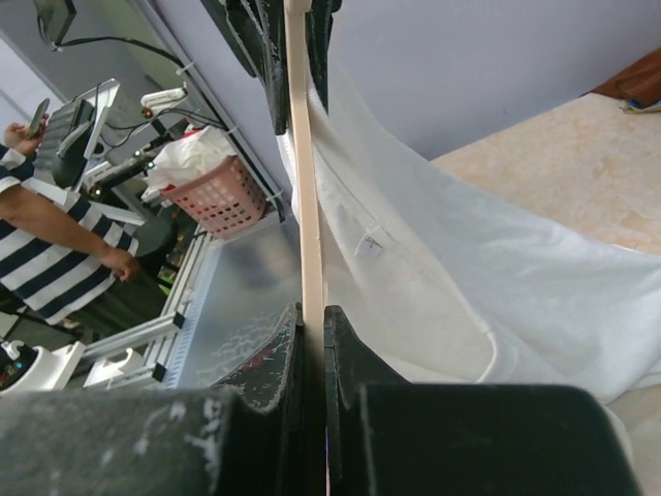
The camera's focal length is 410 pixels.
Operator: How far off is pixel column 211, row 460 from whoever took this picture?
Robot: 3.4 centimeters.
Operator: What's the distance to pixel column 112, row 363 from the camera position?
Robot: 82.5 centimeters.
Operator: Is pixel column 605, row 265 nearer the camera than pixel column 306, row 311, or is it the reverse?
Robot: Pixel column 306, row 311.
